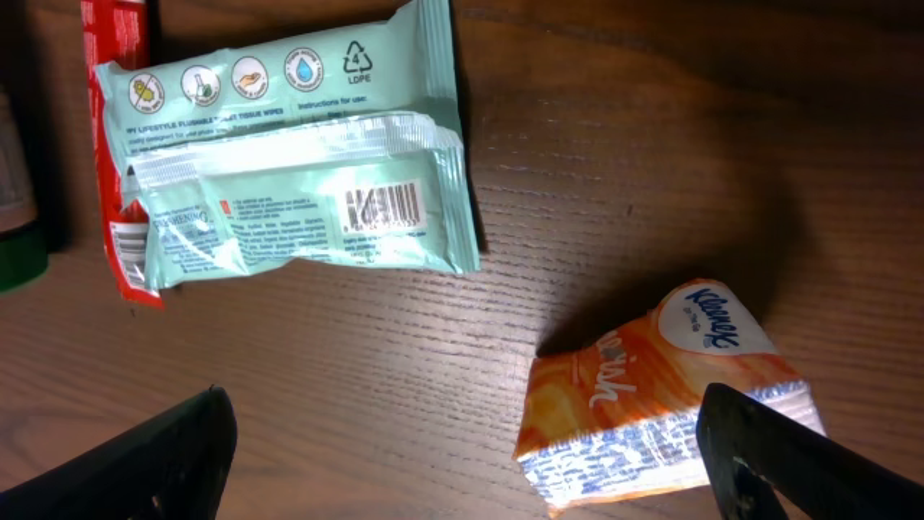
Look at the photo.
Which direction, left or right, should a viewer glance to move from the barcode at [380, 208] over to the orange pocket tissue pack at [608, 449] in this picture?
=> right
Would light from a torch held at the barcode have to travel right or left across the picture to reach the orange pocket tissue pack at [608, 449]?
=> right
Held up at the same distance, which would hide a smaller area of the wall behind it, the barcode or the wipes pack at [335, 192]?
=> the barcode
